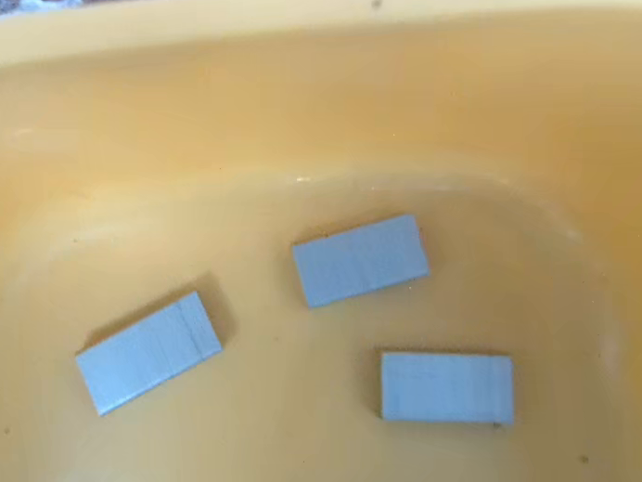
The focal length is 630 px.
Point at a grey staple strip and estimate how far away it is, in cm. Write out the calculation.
Position in the image: (166, 343)
Endpoints: (86, 386), (209, 320)
Size in the image = sqrt((209 - 86)**2 + (386 - 320)**2) = 140 px
Real size ~ 2.7 cm
Depth = focal length * real size / size in the image = 630 * 2.7 / 140 = 12.2 cm
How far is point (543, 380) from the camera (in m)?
0.130
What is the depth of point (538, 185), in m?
0.134
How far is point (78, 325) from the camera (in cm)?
12.9
